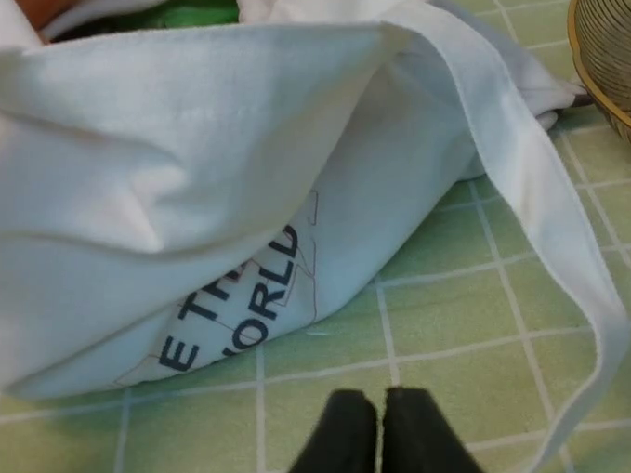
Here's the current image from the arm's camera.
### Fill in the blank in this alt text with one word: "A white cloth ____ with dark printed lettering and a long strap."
bag

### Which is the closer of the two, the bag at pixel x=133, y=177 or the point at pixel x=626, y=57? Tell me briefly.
The bag is closer to the camera.

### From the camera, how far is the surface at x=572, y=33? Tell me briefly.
Somewhere near 36.9cm.

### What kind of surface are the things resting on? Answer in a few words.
green tiled surface

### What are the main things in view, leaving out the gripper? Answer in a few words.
white cloth bag, gold mesh basket

